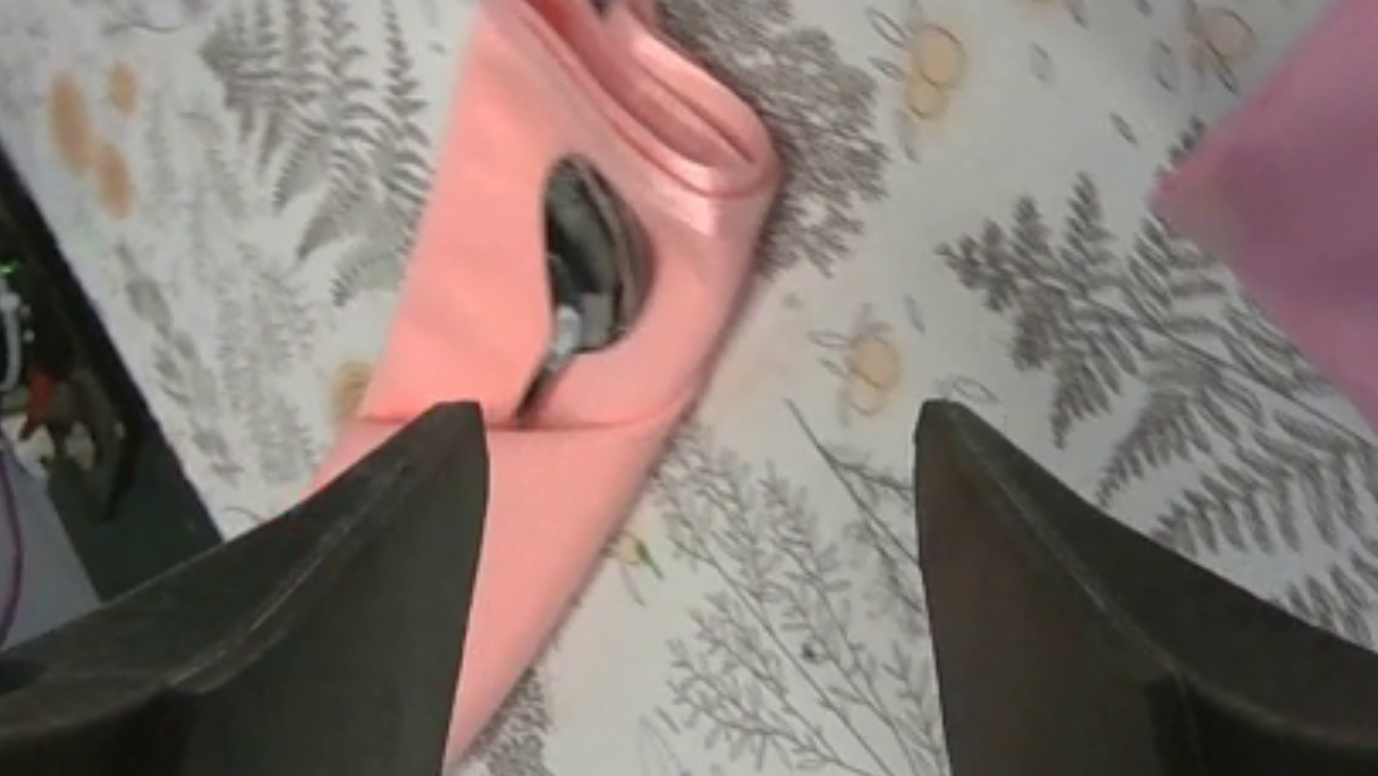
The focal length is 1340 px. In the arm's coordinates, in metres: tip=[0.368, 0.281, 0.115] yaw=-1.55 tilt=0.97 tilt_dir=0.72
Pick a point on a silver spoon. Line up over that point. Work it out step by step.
Silver spoon: pixel (597, 260)
Spot straight below the gripper: (1118, 293)
Gap right in the image ≈ -0.109 m
Gap up in the image ≈ -0.006 m (measured in the arm's xy plane; from this camera angle, the point appears above the landing spot)
Image right, in the arm's axes = (cos(yaw), sin(yaw)) = (cos(-1.55), sin(-1.55)) = (0.021, -1.000)
Image up, in the arm's axes = (-sin(yaw), cos(yaw)) = (1.000, 0.021)
Move = gap right × image right + gap up × image up = -0.109 × (0.021, -1.000) + (-0.006) × (1.000, 0.021) = (-0.008, 0.109) m
Target = tip + move = (0.368, 0.281) + (-0.008, 0.109) = (0.360, 0.390) m
Length of the move = √((-0.008)² + 0.109²) = 0.109 m
Lined up to begin with (within 0.02 m)? 0.109 ≥ 0.02, so no
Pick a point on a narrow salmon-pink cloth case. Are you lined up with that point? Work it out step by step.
Narrow salmon-pink cloth case: pixel (566, 76)
Spot straight below the gripper: (1118, 293)
Gap right in the image ≈ -0.107 m
Gap up in the image ≈ 0.033 m
Image right, in the arm's axes = (cos(yaw), sin(yaw)) = (cos(-1.55), sin(-1.55)) = (0.021, -1.000)
Image up, in the arm's axes = (-sin(yaw), cos(yaw)) = (1.000, 0.021)
Move = gap right × image right + gap up × image up = -0.107 × (0.021, -1.000) + 0.033 × (1.000, 0.021) = (0.031, 0.108) m
Target = tip + move = (0.368, 0.281) + (0.031, 0.108) = (0.399, 0.389) m
Length of the move = √(0.031² + 0.108²) = 0.112 m
Lined up (within 0.02 m)? 0.112 ≥ 0.02, so no
